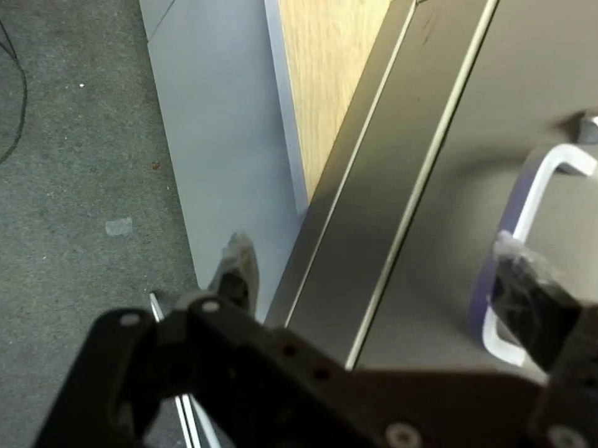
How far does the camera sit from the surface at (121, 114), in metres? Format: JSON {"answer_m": 1.164}
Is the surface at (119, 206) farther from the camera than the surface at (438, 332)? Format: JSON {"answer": true}
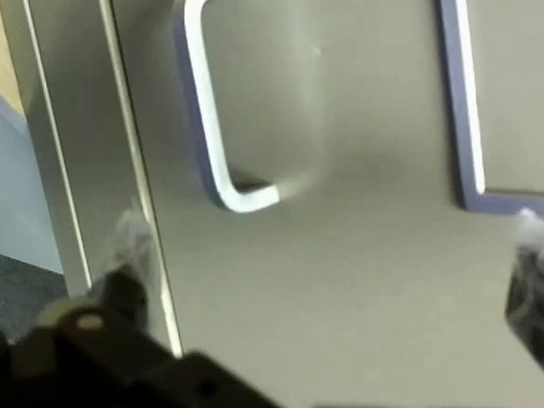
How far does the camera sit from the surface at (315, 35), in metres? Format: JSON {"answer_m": 0.248}
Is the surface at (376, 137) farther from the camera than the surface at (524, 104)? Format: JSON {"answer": true}
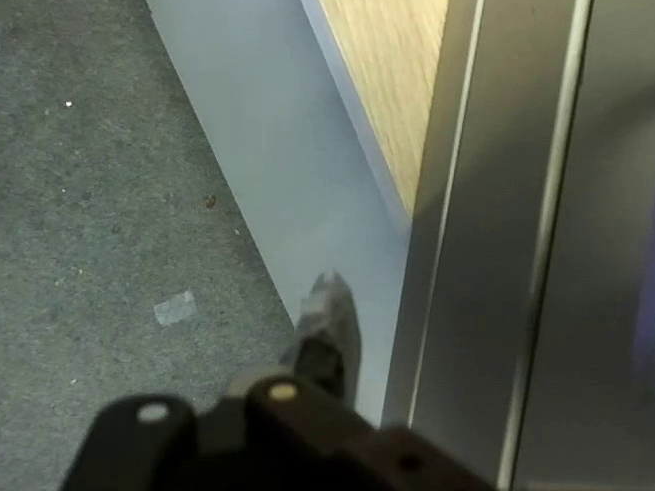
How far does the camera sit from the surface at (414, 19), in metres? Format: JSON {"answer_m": 0.386}
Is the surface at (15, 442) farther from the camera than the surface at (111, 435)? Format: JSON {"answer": true}
